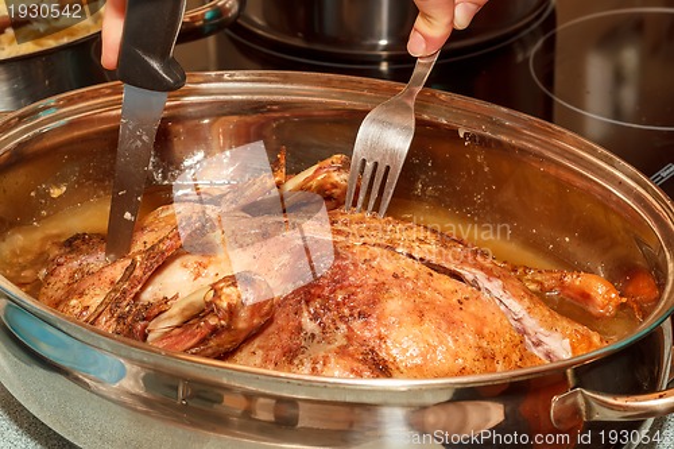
**Range to the metal fork handle at pixel (418, 76)? Give it in cm.**
94.6

**How far does the knife blade at pixel (132, 163) lie from the point of view of this shot? Give it in cm.**
90.1

